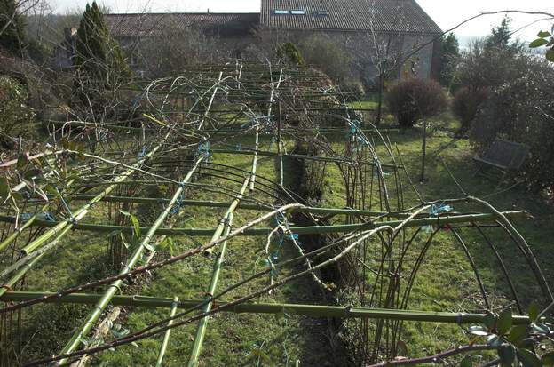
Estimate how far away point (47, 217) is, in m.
1.978
